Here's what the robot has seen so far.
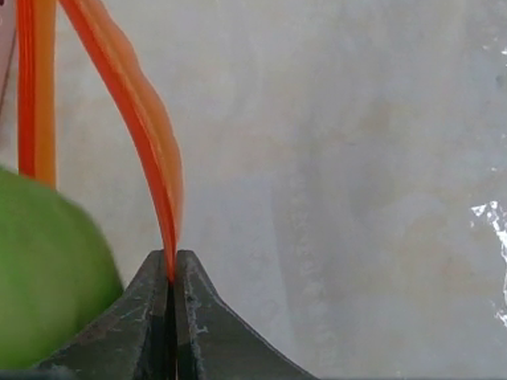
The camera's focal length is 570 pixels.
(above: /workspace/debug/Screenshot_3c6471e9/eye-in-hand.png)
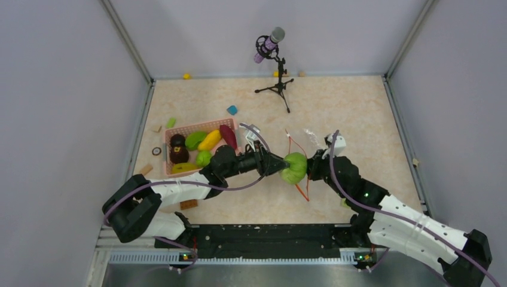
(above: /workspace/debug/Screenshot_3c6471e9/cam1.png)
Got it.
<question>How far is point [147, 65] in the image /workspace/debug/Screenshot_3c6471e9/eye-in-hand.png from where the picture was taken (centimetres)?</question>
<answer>Approximately 34 centimeters.</answer>
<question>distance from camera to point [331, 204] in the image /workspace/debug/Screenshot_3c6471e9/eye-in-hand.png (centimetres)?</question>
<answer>Approximately 29 centimeters.</answer>
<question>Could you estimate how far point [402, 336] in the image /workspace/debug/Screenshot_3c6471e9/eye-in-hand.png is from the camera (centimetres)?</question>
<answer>Approximately 26 centimeters.</answer>
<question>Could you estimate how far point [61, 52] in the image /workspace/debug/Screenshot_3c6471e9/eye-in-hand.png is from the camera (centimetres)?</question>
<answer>Approximately 37 centimeters.</answer>
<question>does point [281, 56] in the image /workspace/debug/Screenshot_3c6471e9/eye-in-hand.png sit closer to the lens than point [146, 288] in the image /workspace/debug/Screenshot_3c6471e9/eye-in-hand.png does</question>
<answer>Nope.</answer>
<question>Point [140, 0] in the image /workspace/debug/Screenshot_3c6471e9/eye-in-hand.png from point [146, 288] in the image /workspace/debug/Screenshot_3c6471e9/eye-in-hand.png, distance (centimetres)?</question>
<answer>Approximately 29 centimeters.</answer>
